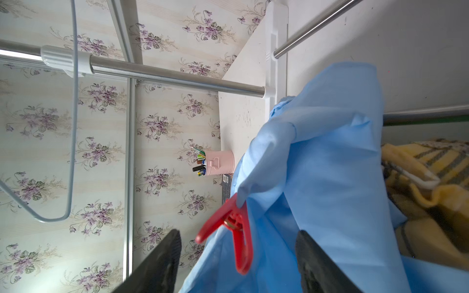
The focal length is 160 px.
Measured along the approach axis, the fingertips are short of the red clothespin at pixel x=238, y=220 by 0.009 m.
